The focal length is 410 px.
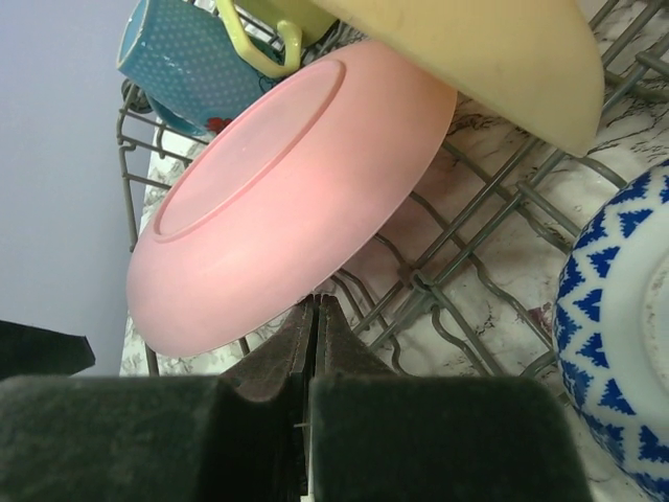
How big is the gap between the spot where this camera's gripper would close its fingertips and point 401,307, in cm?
7.9

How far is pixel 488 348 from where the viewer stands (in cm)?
18.0

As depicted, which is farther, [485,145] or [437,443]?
[485,145]

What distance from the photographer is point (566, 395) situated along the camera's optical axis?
0.107 ft

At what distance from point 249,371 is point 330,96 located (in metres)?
0.105

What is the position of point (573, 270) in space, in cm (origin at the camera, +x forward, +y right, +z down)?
(11.6, 6.7, 0.5)

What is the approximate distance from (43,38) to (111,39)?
88 mm

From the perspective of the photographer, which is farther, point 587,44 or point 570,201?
point 570,201

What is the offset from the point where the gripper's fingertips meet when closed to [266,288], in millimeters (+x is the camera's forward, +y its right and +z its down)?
(-18, -17, -9)

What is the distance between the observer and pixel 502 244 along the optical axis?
0.184 meters

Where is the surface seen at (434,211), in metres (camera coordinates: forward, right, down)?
(0.212, 0.050, -0.022)

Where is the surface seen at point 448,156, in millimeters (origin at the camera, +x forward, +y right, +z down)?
(212, 58, -51)

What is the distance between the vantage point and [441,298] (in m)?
0.198

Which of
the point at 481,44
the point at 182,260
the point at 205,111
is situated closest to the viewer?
the point at 481,44

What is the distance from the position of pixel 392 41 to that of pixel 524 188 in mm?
129

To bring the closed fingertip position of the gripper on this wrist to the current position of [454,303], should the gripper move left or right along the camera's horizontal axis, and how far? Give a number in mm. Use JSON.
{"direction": "right", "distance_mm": 61}

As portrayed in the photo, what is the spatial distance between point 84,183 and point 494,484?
0.655 meters

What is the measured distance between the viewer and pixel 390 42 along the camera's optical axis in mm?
62

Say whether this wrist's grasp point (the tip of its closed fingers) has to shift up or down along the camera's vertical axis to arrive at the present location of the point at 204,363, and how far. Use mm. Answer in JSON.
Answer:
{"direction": "down", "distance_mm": 78}

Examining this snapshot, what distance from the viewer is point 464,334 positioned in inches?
7.47

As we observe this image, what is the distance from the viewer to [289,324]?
0.382 ft

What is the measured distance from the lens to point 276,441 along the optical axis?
0.070 metres

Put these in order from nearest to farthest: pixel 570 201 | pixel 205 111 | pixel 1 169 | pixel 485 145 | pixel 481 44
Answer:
1. pixel 481 44
2. pixel 570 201
3. pixel 485 145
4. pixel 205 111
5. pixel 1 169

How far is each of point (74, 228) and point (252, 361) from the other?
573 mm

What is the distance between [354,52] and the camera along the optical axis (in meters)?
0.172

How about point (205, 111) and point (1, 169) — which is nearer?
point (205, 111)

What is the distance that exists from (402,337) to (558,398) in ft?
0.608
